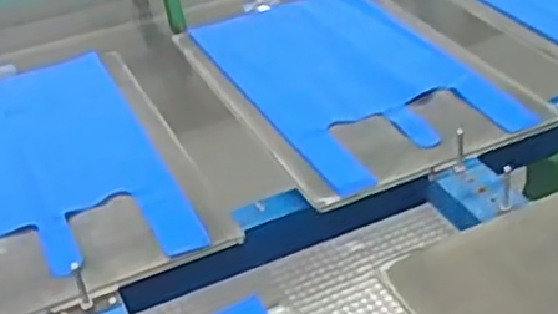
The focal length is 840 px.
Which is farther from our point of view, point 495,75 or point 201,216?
point 495,75

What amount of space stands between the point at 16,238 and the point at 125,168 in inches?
7.05

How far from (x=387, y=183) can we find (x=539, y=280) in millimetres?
263

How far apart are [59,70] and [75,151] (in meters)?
0.254

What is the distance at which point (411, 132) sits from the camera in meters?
1.199

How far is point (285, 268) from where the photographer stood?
2289mm

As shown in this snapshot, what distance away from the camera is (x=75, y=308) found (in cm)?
97.0

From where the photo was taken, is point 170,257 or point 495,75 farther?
point 495,75

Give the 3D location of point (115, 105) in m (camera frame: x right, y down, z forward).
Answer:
(-0.253, -0.080, 1.332)

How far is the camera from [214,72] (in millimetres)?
1385

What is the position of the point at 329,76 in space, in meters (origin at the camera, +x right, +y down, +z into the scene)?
(0.080, -0.127, 1.324)

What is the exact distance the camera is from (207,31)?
1500 mm

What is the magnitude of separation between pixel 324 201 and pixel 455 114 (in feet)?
0.929

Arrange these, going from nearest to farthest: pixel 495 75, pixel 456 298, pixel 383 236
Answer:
pixel 456 298 → pixel 495 75 → pixel 383 236

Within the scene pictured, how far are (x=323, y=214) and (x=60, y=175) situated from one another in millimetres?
376

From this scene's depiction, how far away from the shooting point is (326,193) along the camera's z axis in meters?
1.079

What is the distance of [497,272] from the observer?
90.9 centimetres

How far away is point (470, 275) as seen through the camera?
90.8 cm

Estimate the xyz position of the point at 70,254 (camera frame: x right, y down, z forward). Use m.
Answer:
(-0.249, 0.117, 1.029)

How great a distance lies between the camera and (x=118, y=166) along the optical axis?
119.5cm

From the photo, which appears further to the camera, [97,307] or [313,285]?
[313,285]

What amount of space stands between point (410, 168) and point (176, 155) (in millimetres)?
333

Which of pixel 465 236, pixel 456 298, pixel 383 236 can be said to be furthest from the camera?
pixel 383 236
